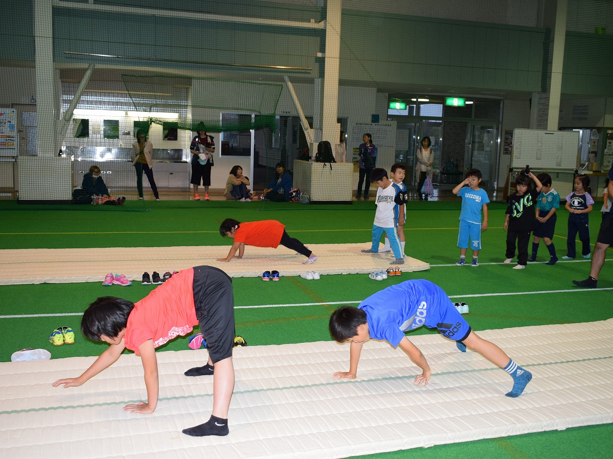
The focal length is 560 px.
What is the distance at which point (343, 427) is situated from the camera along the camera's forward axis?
3.48m

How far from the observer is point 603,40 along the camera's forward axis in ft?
58.3

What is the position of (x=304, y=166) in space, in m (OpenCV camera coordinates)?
(-0.06, -1.81, 16.03)

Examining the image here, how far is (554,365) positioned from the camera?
4.54 meters

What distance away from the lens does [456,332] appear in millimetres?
3782

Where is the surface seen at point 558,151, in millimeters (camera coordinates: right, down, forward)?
(7731, -2382, 17207)

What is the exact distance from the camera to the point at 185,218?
12.1m

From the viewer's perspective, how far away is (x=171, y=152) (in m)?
18.4

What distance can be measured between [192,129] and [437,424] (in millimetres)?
11290

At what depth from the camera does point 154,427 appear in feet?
11.2

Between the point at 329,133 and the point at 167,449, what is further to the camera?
the point at 329,133

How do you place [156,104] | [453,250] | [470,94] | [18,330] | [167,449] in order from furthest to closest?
[470,94], [156,104], [453,250], [18,330], [167,449]

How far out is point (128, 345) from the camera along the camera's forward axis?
309 cm

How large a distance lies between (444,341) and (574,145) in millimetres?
14590

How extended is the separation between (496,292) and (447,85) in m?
11.4

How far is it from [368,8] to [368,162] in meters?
4.83

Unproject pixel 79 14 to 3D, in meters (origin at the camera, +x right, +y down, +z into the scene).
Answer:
(-5.56, -5.26, 13.74)

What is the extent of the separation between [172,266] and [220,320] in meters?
4.19

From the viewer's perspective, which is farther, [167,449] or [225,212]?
[225,212]

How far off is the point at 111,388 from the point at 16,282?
3.30 meters

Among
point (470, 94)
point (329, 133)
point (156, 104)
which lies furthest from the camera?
point (470, 94)

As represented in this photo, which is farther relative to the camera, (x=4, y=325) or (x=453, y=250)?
(x=453, y=250)

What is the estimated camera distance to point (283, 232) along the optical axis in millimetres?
7515
